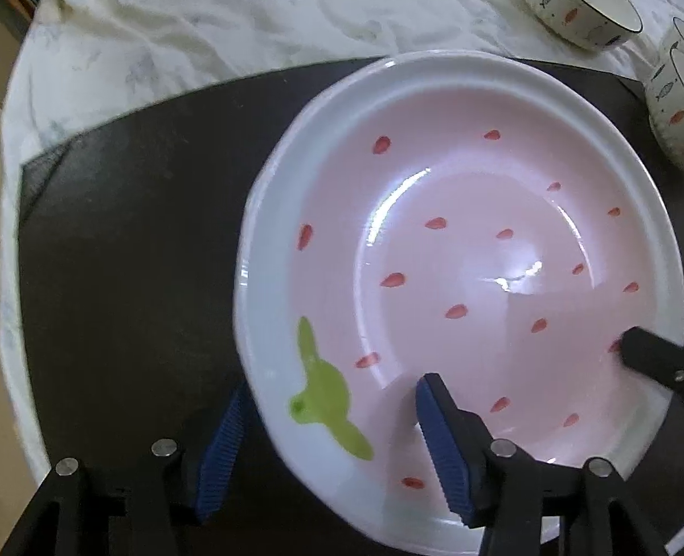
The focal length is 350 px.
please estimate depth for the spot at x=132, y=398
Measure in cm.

about 13.6 centimetres

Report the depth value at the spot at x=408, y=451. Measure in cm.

about 11.5 centimetres

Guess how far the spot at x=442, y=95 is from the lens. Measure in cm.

about 12.8 centimetres

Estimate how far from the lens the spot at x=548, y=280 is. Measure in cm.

about 13.6 centimetres

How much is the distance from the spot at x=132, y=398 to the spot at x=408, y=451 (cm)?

about 12.4 centimetres

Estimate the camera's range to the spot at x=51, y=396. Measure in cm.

about 13.2 centimetres

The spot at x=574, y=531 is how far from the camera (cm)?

about 4.9 centimetres

